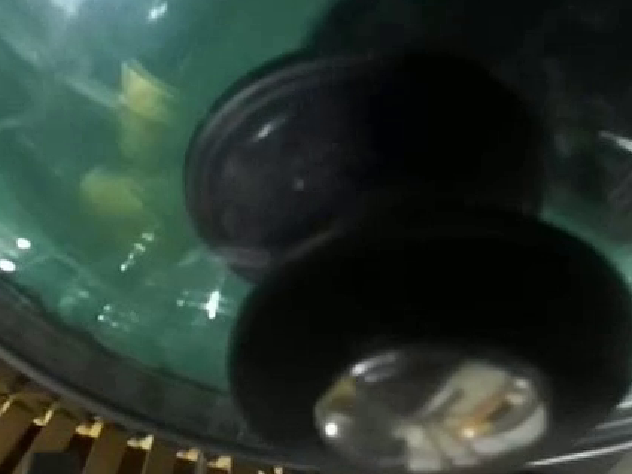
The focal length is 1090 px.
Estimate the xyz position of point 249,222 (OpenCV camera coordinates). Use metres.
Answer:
(-0.011, -0.002, 0.172)

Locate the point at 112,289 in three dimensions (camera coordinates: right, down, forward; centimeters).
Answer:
(-4.2, 1.1, 22.2)

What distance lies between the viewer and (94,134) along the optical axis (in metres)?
0.192

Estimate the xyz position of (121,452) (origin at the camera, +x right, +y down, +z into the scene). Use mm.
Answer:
(-55, 61, 301)

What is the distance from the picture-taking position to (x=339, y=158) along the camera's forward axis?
0.159 metres

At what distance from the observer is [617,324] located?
13.6 cm

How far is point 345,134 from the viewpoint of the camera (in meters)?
0.157

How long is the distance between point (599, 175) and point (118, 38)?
82 millimetres

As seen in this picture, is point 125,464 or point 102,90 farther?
point 125,464

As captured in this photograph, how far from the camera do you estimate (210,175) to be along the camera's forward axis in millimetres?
169

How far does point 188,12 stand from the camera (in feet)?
0.570

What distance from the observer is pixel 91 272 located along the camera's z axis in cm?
21.8

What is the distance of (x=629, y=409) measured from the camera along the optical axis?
24.2 cm

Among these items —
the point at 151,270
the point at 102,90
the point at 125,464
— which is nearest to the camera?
the point at 102,90

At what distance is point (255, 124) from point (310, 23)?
23 millimetres

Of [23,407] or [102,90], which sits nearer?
[102,90]

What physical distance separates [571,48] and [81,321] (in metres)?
0.115

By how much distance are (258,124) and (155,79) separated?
0.102 ft

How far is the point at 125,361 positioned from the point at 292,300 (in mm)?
119

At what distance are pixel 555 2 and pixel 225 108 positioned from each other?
0.166 ft

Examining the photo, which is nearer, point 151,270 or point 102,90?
point 102,90

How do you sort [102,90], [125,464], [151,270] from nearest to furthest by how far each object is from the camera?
[102,90] → [151,270] → [125,464]

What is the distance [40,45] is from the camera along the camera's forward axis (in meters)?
0.180
